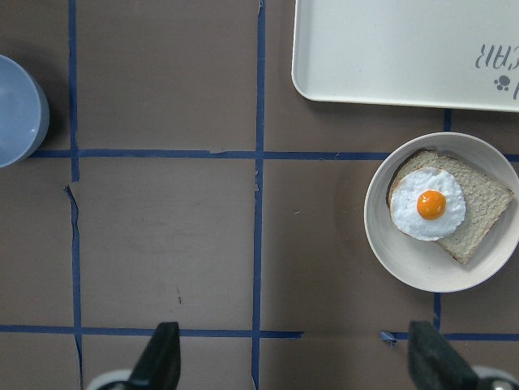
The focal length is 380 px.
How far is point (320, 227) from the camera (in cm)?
49.4
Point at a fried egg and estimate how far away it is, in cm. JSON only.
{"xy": [427, 201], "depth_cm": 45.4}
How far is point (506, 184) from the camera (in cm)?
46.7
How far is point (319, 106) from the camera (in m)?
0.48
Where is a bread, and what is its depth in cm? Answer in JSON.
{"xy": [487, 198], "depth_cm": 46.5}
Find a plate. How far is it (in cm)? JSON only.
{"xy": [420, 263], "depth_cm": 48.9}
